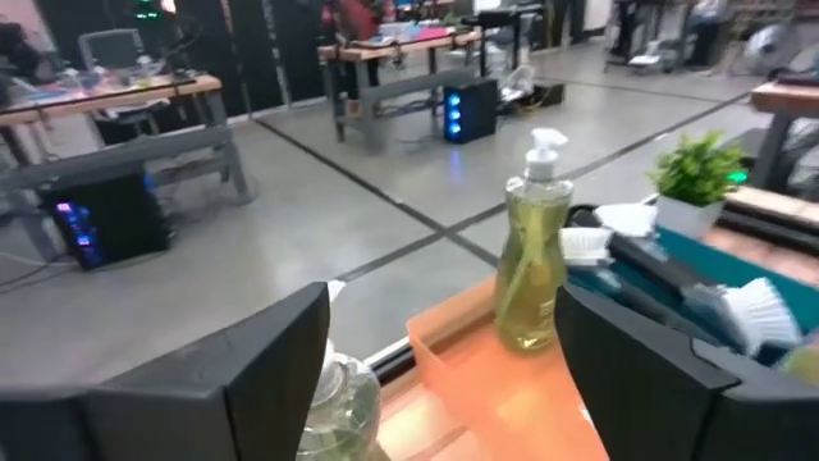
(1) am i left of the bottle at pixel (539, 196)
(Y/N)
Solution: Y
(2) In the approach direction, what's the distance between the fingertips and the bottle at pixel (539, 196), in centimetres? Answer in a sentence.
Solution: Projected onto the approach axis, the distance from the fingertips to the bottle at pixel (539, 196) comes to 28.5cm.
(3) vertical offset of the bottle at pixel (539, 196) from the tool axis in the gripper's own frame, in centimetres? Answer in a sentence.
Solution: The TCP, moving up or down in the end effector's frame to center on the bottle at pixel (539, 196), needs to go 4.6cm down.
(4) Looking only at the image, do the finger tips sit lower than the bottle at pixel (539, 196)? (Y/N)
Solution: Y.
